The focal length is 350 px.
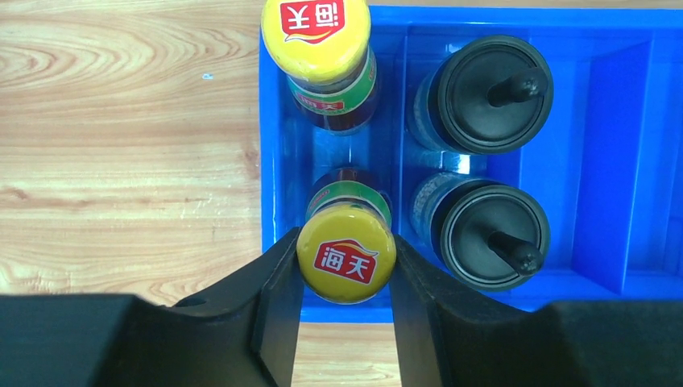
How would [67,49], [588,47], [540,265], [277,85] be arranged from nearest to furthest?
1. [540,265]
2. [277,85]
3. [588,47]
4. [67,49]

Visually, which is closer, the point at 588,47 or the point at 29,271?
the point at 588,47

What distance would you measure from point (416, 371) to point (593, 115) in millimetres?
288

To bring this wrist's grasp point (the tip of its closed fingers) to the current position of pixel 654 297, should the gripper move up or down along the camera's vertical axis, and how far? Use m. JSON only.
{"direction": "down", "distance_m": 0.056}

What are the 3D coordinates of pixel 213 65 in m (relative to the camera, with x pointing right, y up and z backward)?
(-0.113, 0.110, -0.291)

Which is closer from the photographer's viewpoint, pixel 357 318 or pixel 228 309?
pixel 228 309

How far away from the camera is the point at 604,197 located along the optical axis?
26.9 centimetres

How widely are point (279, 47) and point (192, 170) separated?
230mm

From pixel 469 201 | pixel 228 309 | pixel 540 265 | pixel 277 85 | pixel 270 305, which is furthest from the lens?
pixel 277 85

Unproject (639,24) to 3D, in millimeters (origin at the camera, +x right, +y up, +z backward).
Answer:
(173, 103, -204)

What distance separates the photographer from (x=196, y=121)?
0.297m

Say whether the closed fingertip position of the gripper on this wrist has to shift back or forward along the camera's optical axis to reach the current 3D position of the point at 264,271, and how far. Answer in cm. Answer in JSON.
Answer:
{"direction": "back", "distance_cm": 5.1}

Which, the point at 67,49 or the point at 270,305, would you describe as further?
the point at 67,49

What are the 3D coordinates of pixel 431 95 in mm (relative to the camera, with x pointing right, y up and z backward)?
(47, 57, -196)

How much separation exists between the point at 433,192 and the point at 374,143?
8.1 centimetres

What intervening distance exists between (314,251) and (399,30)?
0.165 metres

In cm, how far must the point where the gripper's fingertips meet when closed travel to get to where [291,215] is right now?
12.0

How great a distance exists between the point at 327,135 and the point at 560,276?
0.766ft

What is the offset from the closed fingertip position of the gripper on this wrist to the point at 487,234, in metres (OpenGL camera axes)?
(0.077, -0.002, -0.040)

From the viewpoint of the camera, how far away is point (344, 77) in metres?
0.115

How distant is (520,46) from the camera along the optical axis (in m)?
0.177

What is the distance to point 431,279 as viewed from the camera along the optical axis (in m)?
0.093

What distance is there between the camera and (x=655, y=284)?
28.0cm

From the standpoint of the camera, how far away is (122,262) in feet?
1.030

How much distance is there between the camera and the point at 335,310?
22.9cm

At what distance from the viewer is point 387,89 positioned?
28.4 centimetres

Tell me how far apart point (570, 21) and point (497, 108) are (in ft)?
0.269
